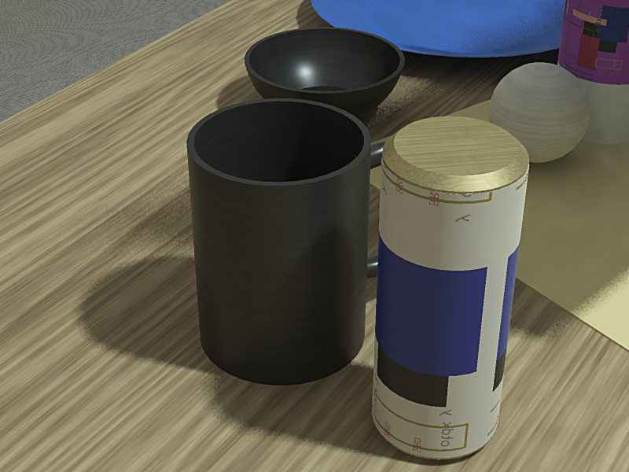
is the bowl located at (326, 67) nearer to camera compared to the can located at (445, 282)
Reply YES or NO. NO
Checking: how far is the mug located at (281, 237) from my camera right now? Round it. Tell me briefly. About 45 centimetres.
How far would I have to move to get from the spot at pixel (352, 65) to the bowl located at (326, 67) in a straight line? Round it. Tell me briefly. Close to 2 centimetres.
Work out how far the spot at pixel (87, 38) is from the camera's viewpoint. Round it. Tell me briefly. Roughly 301 centimetres from the viewpoint.
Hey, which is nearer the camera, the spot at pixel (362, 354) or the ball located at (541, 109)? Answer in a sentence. The spot at pixel (362, 354) is in front.
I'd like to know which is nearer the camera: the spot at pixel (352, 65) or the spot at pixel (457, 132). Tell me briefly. The spot at pixel (457, 132), it seems.
